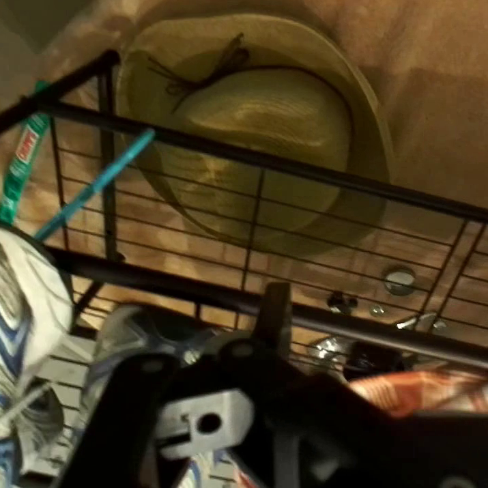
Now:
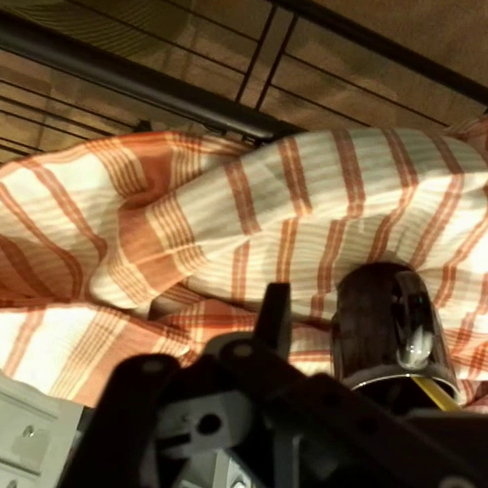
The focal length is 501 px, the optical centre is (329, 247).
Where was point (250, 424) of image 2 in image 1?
on the gripper
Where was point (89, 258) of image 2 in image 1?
hidden
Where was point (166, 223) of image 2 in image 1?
hidden
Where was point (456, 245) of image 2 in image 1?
out of view
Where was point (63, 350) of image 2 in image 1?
out of view
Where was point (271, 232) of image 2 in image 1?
out of view
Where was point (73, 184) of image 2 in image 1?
hidden
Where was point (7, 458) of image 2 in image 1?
out of view
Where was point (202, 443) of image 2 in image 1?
on the gripper
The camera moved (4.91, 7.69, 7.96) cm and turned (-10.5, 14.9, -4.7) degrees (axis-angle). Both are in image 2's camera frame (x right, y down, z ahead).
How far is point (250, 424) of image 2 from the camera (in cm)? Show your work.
Same point in image 1: it moves with the camera, so can't triangulate
Depth: about 11.7 cm
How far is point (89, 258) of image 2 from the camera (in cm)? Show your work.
Same point in image 1: hidden, so can't triangulate
Depth: about 31.4 cm
